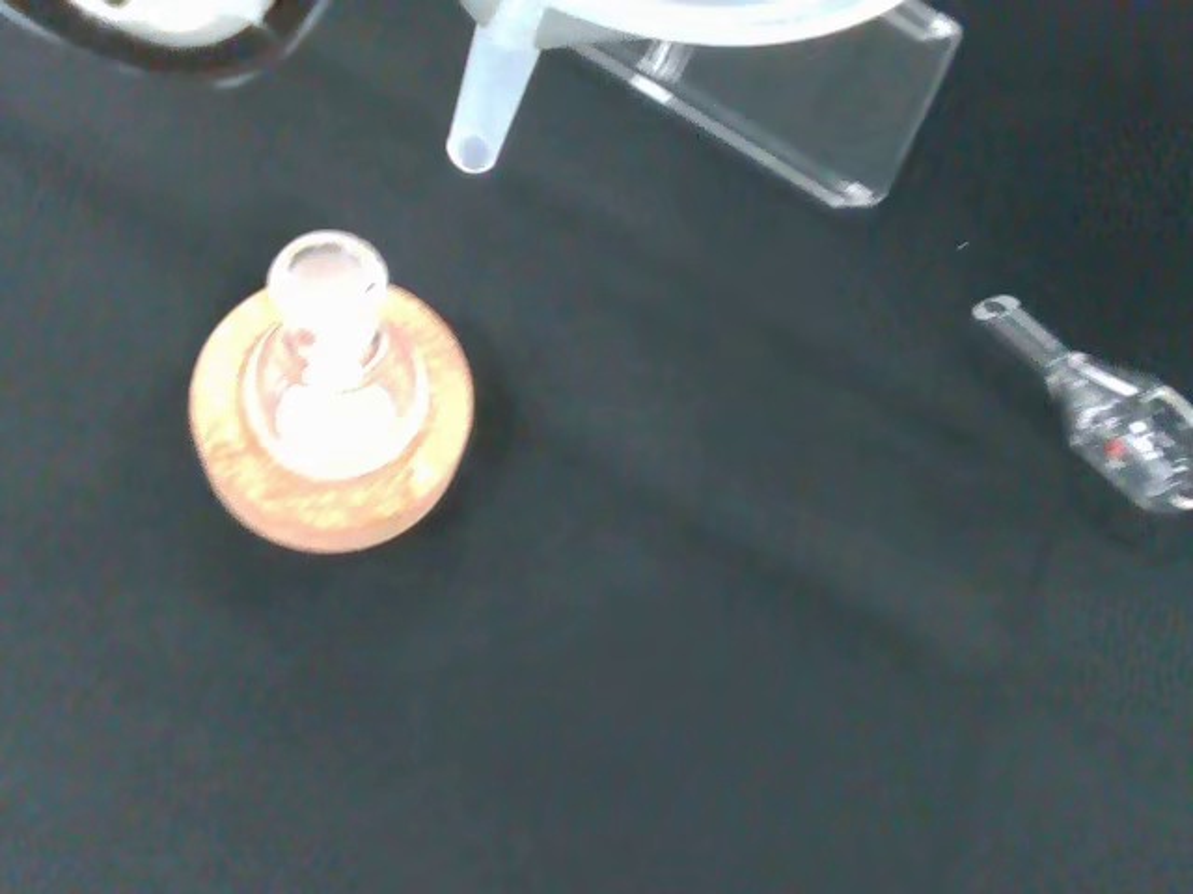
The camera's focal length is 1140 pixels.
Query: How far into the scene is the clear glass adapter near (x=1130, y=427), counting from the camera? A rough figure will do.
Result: 41 centimetres
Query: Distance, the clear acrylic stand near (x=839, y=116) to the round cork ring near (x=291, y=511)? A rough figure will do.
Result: 26 centimetres
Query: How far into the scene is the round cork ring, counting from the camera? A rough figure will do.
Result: 32 centimetres
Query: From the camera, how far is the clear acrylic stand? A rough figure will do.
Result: 44 centimetres
